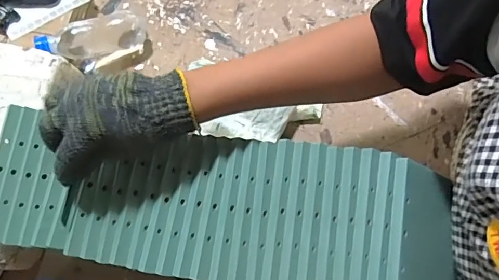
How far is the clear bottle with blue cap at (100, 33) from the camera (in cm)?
58.6
